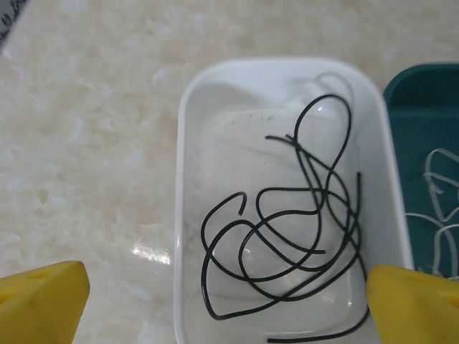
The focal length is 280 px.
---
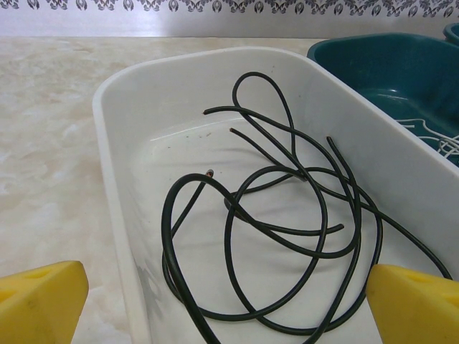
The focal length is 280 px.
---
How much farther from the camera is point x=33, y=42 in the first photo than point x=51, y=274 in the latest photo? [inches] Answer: 8.9 in.
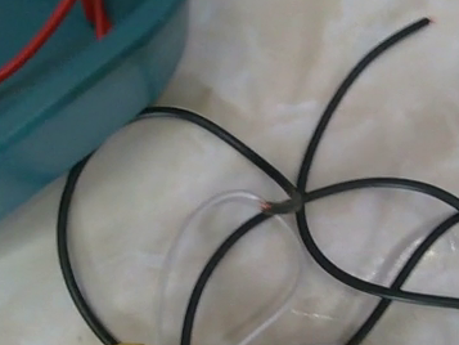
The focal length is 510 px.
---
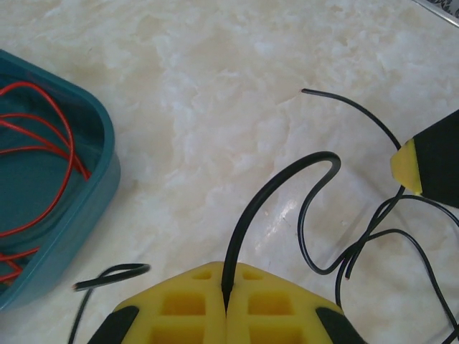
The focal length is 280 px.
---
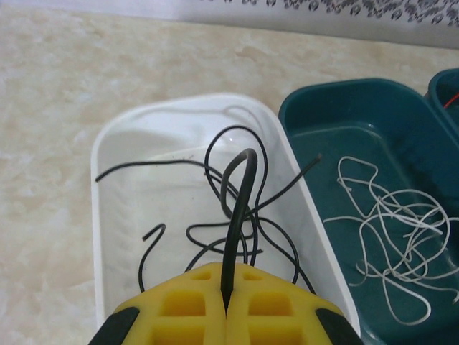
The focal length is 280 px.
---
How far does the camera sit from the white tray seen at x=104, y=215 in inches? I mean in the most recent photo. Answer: 8.4 in.
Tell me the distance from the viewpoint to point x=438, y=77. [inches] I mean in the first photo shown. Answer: 9.7 in.
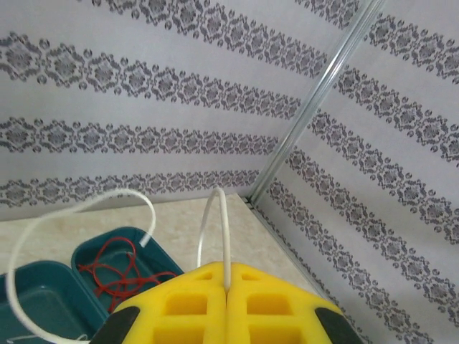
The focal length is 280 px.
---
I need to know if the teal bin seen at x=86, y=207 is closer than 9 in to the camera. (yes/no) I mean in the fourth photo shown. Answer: Yes.
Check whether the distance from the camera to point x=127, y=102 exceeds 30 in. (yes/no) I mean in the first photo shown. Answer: No.
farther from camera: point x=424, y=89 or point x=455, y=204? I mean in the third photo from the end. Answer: Point x=424, y=89.
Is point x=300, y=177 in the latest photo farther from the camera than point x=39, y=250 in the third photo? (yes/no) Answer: Yes.
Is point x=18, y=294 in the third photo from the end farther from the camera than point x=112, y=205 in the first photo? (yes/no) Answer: No.
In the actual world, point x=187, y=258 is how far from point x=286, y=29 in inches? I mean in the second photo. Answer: 15.2 in.
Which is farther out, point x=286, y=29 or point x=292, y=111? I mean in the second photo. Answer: Point x=286, y=29.
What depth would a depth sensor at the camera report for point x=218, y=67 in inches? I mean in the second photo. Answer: 9.1 in.
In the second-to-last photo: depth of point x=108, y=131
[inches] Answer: 9.5 in.
